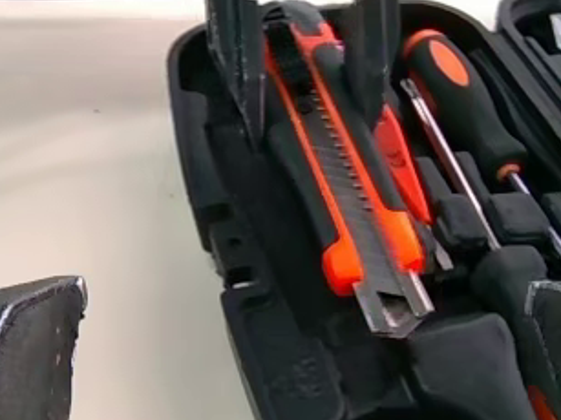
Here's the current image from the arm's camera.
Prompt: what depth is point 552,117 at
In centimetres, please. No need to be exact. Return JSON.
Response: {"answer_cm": 27}

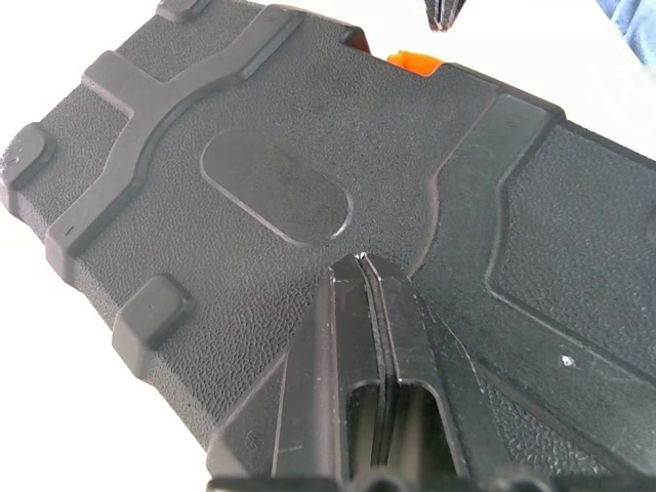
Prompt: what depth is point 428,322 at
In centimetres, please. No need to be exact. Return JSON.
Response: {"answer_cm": 7}

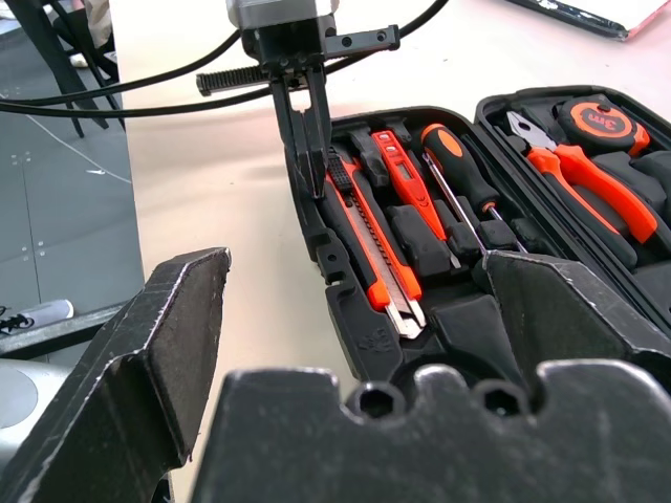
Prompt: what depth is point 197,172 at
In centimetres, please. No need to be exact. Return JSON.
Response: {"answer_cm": 29}

